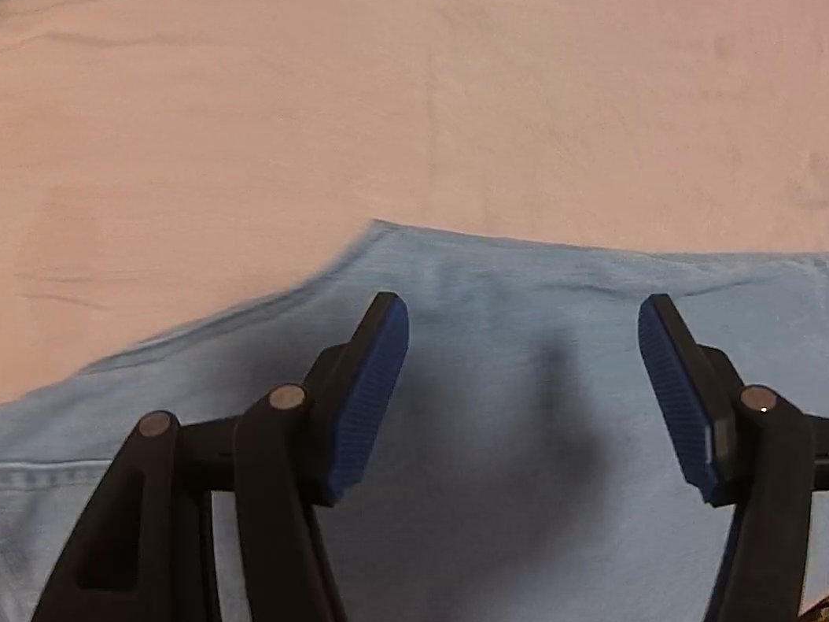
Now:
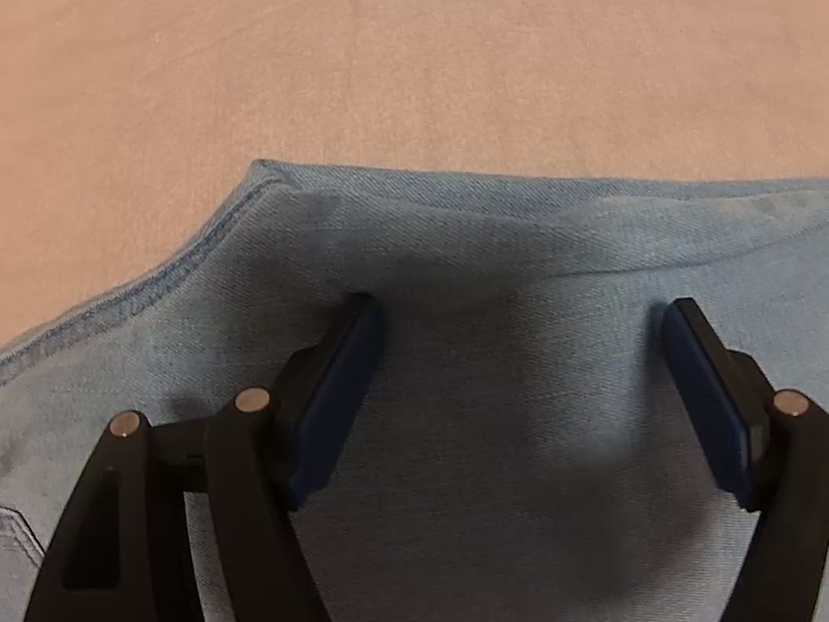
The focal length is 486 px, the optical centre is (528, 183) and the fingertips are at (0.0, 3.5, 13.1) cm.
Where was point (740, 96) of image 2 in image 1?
[692, 198]
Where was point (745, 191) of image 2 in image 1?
[690, 260]
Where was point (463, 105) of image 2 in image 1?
[507, 196]
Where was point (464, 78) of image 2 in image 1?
[508, 178]
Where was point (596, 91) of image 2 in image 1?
[594, 192]
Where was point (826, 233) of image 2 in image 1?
[745, 289]
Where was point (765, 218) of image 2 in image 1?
[704, 273]
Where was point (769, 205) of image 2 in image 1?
[707, 267]
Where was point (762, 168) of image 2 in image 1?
[705, 245]
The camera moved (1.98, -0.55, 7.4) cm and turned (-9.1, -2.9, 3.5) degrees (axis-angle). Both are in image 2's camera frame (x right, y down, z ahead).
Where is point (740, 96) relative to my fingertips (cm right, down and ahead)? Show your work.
Match in image 1: (692, 198)
Lens distortion: too large to triangulate
Depth by eye ≈ 16.7 cm
Right of the camera ≈ 7.9 cm
Down from the camera ≈ -3.3 cm
Offset = (right, down, depth) - fingertips = (7.9, -3.3, 16.7) - (0.0, 3.5, 13.1) = (7.9, -6.8, 3.6) cm
Between the fingers? no
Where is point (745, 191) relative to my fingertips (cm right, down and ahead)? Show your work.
Match in image 1: (690, 260)
Lens distortion: too large to triangulate
Depth by eye ≈ 14.3 cm
Right of the camera ≈ 6.9 cm
Down from the camera ≈ 0.2 cm
Offset = (right, down, depth) - fingertips = (6.9, 0.2, 14.3) - (0.0, 3.5, 13.1) = (6.9, -3.3, 1.2) cm
Between the fingers? no
